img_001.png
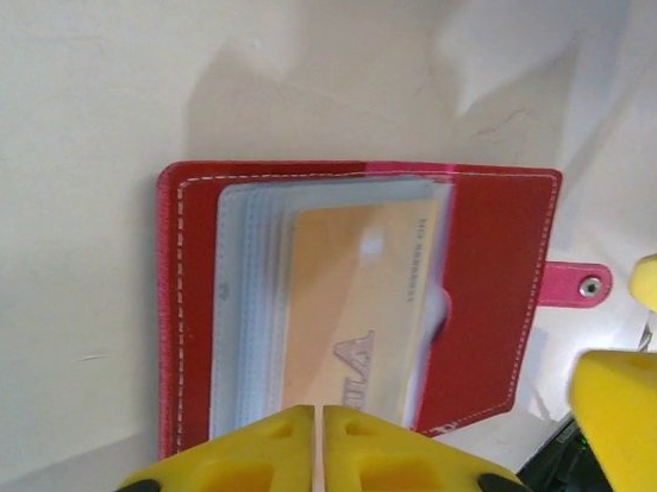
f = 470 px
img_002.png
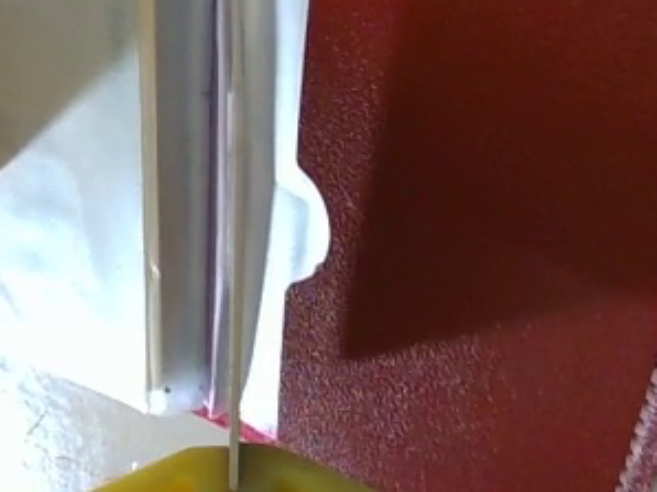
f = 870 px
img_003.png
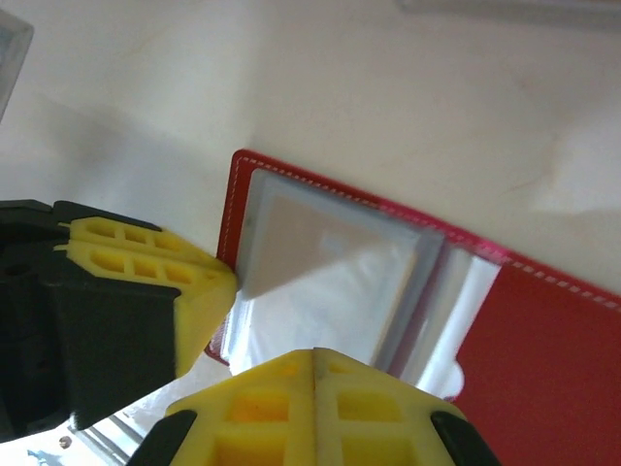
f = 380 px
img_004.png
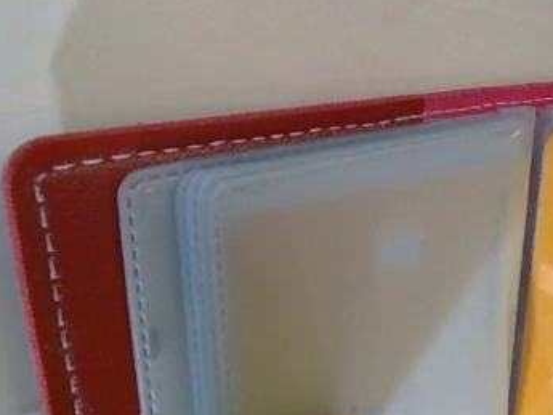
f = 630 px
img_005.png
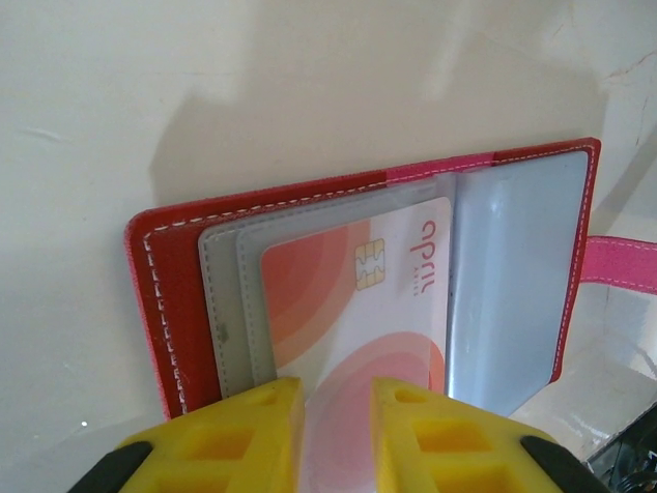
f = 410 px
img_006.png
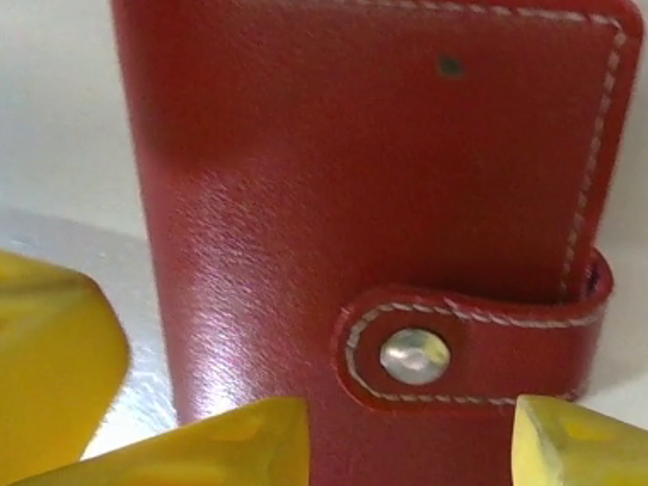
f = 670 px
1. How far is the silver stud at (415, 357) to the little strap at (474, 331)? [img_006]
0.009 metres
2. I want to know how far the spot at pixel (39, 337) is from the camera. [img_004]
0.075 metres
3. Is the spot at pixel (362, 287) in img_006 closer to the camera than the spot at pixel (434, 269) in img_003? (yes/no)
Yes
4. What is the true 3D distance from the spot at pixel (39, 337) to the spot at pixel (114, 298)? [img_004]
0.009 metres
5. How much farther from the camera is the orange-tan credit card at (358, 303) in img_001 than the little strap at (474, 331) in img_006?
0.027 metres
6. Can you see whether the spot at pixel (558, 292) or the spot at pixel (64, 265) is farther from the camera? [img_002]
The spot at pixel (64, 265)
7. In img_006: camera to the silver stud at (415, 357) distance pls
0.096 metres
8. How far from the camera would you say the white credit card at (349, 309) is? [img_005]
0.095 metres
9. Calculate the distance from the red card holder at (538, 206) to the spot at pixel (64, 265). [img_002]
0.085 metres
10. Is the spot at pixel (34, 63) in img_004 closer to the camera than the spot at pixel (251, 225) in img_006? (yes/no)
Yes
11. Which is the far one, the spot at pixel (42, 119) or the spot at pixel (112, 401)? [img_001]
The spot at pixel (112, 401)
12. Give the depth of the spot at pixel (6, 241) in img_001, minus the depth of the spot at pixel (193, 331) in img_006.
-0.037 metres
